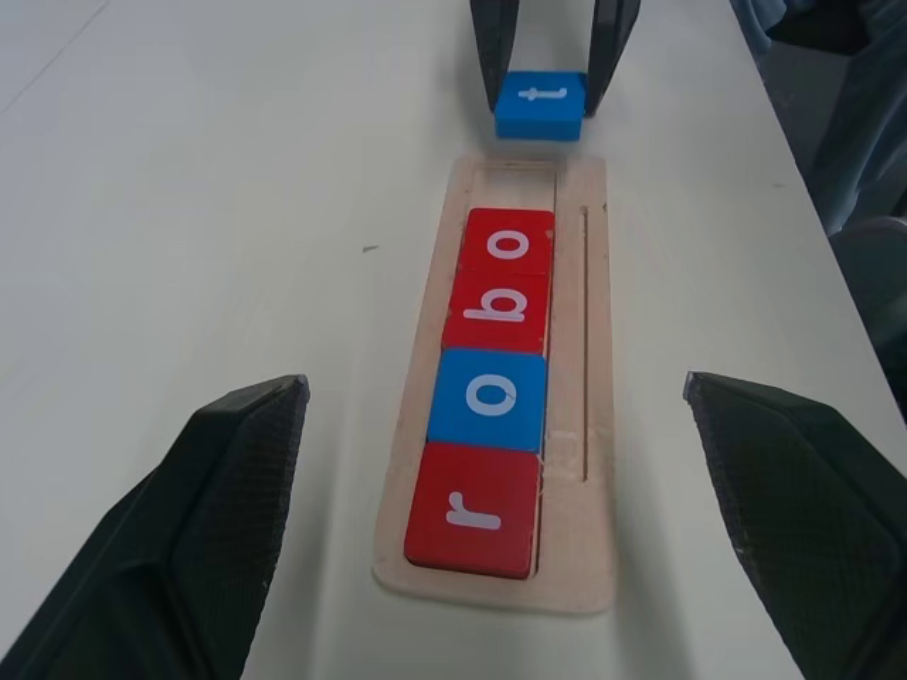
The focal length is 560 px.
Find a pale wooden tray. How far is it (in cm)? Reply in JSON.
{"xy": [571, 580], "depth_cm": 12.4}
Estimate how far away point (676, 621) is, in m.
0.12
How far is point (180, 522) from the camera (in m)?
0.06
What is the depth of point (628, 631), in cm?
12.2
